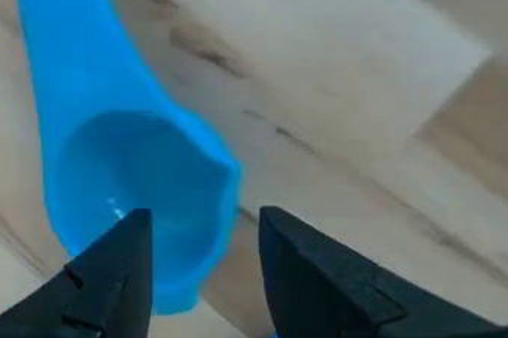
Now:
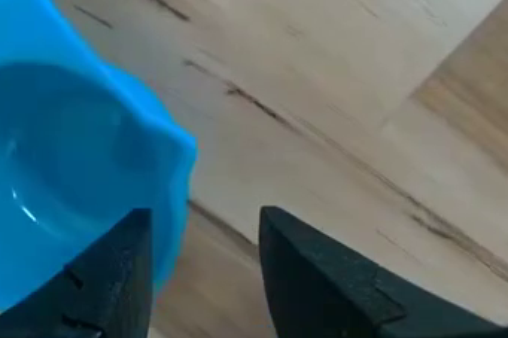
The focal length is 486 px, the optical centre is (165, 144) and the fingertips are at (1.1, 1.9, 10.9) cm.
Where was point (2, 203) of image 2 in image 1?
[104, 208]
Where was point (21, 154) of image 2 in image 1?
[119, 175]
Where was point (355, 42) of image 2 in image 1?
[369, 94]
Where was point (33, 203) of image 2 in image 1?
[126, 210]
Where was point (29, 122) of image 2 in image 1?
[126, 153]
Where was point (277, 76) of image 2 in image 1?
[311, 119]
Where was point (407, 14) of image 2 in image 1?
[408, 73]
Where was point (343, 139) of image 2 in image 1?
[364, 167]
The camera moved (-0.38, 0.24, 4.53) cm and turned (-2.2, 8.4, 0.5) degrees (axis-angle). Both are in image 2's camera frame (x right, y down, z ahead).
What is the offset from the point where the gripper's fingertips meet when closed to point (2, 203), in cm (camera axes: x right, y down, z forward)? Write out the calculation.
Match in image 1: (104, 208)
Lens distortion: small
Without the rotation = (104, 208) rotated by (2.2, -8.4, -0.5) degrees = (31, 192)
Disparity in x = 31 - 2 = 29 px
Pixels from centre = 31 - 165 = -134 px
Depth = (focal length × move right - pixels from centre × move ahead) / disparity = (486 × (-0.38) - (-134) × 4.53) / 29 = (-184.68 - (-607.02)) / 29 = 422.34 / 29 = 14.6 cm
Right of the camera = (x - centre x) × depth / focal length = (2 - 165) × 14.6 / 486 = -4.9 cm
Down from the camera = (y - centre y) × depth / focal length = (203 - 144) × 14.6 / 486 = 1.8 cm
From the fingertips = (right, down, depth) - fingertips = (-4.9, 1.8, 14.6) - (1.1, 1.9, 10.9) = (-6.0, -0.1, 3.7) cm
Between the fingers? no
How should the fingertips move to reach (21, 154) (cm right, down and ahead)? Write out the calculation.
Match in image 1: (119, 175)
Lens distortion: small
Without the rotation = (119, 175) rotated by (2.2, -8.4, -0.5) degrees = (46, 158)
Disparity in x = 46 - 21 = 25 px
Pixels from centre = 46 - 165 = -119 px
Depth = (focal length × move right - pixels from centre × move ahead) / disparity = (486 × (-0.38) - (-119) × 4.53) / 25 = (-184.68 - (-539.07)) / 25 = 354.39 / 25 = 14.2 cm
Right of the camera = (x - centre x) × depth / focal length = (21 - 165) × 14.2 / 486 = -4.2 cm
Down from the camera = (y - centre y) × depth / focal length = (154 - 144) × 14.2 / 486 = 0.3 cm
From the fingertips = (right, down, depth) - fingertips = (-4.2, 0.3, 14.2) - (1.1, 1.9, 10.9) = (-5.3, -1.6, 3.3) cm
Between the fingers? no
